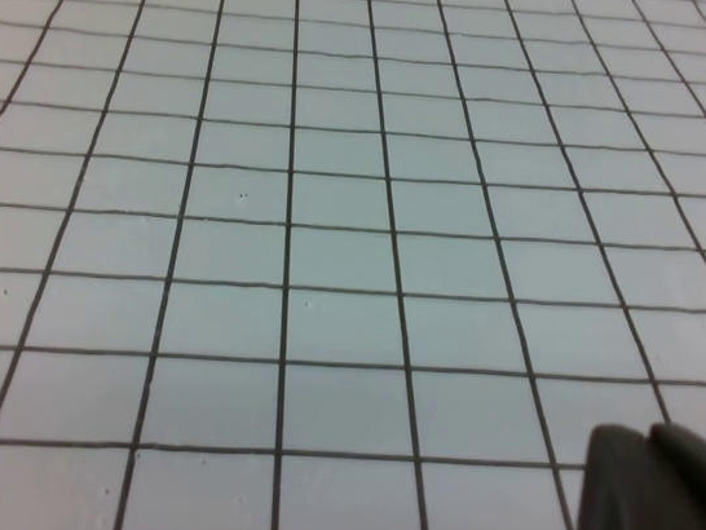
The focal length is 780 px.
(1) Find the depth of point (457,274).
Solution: Point (457,274) sits about 0.359 m away.
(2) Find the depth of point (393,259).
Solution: Point (393,259) sits about 0.360 m away.
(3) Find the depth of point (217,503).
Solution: Point (217,503) sits about 0.264 m away.
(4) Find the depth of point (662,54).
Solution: Point (662,54) sits about 0.531 m away.
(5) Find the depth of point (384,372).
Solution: Point (384,372) sits about 0.313 m away.
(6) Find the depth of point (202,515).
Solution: Point (202,515) sits about 0.261 m away.
